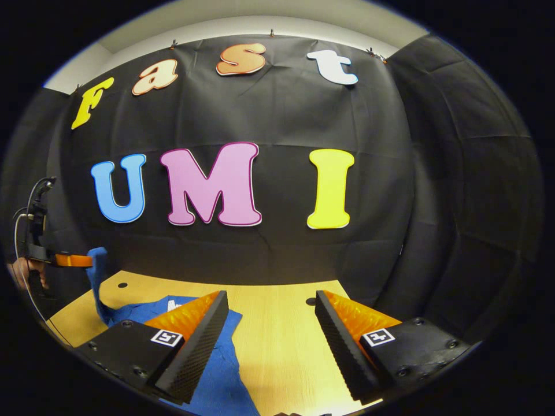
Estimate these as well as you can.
Input: Estimate the distance from the camera to the spot at pixel (370, 160).
Output: 0.634 m.
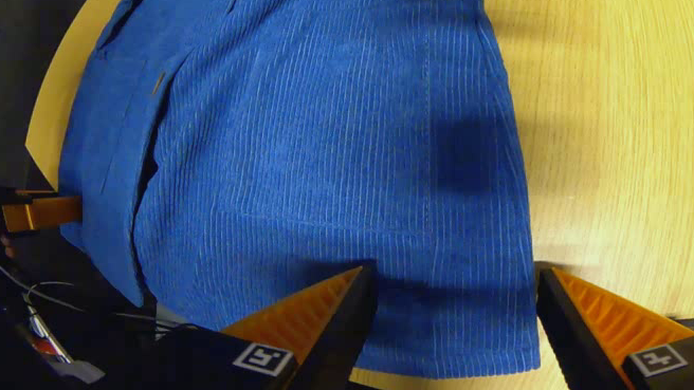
Input: Estimate the distance from the camera to the spot at pixel (427, 214).
Output: 0.139 m.
